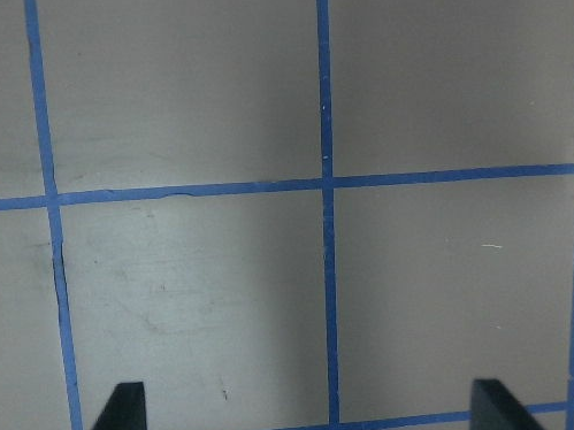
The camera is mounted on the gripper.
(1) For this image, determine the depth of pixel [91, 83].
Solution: about 44.0 cm
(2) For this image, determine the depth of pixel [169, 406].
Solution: about 50.0 cm
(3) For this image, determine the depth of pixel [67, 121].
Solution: about 44.3 cm
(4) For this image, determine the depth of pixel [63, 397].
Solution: about 48.6 cm
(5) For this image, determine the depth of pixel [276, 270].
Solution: about 48.9 cm
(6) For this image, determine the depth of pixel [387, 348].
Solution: about 51.6 cm
